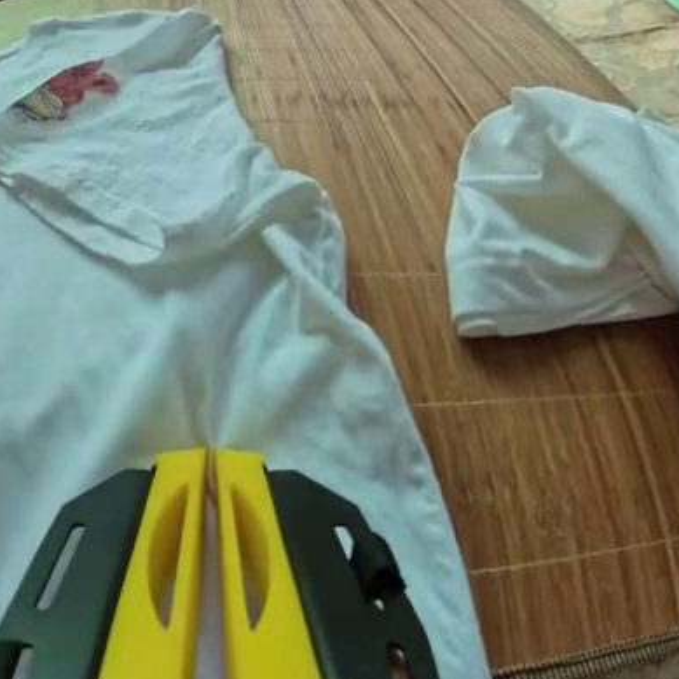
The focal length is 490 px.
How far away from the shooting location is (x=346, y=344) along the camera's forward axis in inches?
7.95

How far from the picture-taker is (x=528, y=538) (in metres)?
0.177

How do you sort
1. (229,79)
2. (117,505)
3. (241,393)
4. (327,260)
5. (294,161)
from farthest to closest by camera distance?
(229,79) > (294,161) > (327,260) > (241,393) > (117,505)

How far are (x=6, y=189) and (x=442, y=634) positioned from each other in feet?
1.063

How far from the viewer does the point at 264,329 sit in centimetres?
20.5

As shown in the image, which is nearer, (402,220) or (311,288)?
(311,288)

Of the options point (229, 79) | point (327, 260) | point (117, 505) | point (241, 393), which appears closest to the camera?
point (117, 505)

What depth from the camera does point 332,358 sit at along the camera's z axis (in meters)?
0.199

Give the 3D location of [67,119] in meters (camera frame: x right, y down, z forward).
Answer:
(-0.171, -0.162, 0.294)

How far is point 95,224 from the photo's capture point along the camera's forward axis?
9.27 inches

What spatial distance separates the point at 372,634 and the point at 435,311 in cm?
18.2

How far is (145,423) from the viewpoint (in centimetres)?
17.2

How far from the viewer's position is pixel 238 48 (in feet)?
1.304

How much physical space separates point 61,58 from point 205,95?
159 mm

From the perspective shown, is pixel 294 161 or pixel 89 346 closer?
pixel 89 346

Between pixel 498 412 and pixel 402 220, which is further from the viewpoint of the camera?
pixel 402 220

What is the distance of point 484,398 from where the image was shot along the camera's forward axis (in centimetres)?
21.1

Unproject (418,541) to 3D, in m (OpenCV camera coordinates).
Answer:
(0.030, 0.068, 0.162)

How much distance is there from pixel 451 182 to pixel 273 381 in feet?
0.601

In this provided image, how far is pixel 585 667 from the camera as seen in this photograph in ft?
0.493

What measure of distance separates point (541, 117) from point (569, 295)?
91 millimetres

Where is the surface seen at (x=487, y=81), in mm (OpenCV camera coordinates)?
(130, -219, 396)

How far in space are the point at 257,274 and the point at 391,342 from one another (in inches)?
2.61
